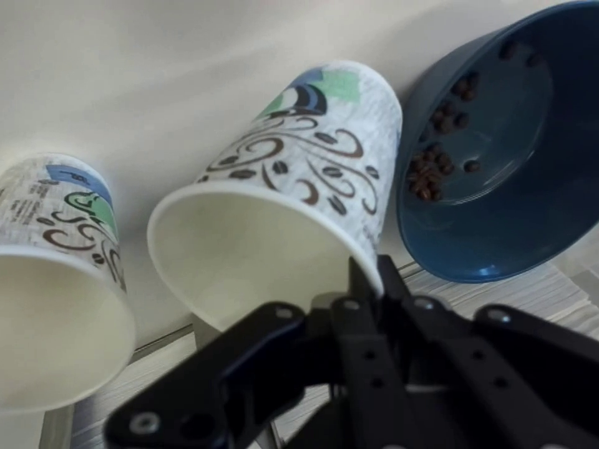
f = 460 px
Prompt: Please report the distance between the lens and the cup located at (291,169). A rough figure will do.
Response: About 15 cm

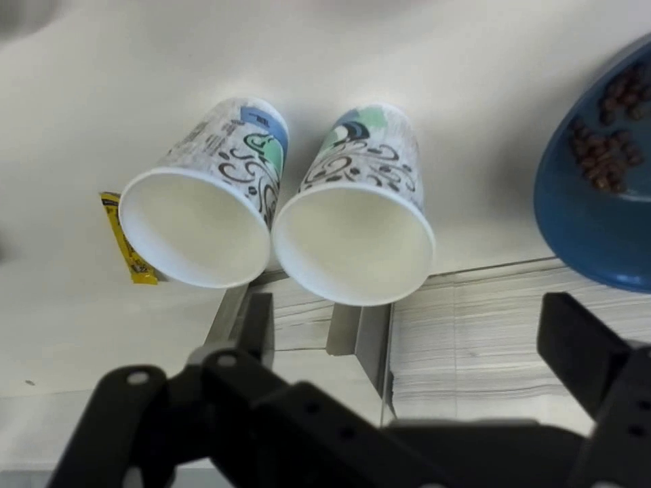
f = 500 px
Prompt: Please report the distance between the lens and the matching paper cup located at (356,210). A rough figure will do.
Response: About 28 cm

